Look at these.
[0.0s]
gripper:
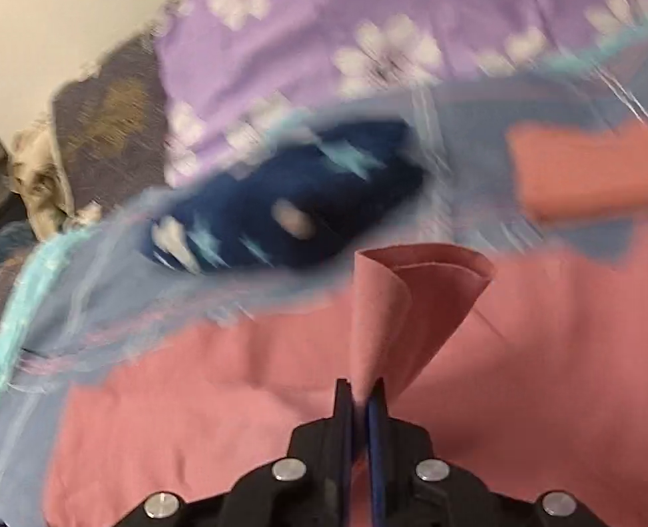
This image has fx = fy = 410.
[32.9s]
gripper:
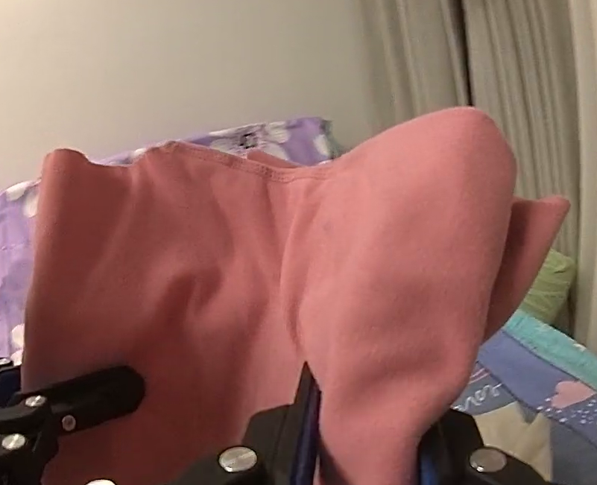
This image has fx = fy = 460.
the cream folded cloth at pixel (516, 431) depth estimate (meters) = 0.332
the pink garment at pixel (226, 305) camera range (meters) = 0.175
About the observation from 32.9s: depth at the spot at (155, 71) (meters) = 1.316
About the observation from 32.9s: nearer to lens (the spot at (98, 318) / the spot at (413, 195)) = spot at (413, 195)
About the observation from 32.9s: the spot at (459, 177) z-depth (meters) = 0.098
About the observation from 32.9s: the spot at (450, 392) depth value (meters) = 0.088
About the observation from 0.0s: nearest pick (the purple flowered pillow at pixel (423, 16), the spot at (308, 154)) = spot at (308, 154)
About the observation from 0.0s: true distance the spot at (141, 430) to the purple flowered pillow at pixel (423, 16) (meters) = 0.891
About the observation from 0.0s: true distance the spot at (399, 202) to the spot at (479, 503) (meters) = 0.343
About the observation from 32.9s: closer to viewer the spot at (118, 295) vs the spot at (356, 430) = spot at (356, 430)
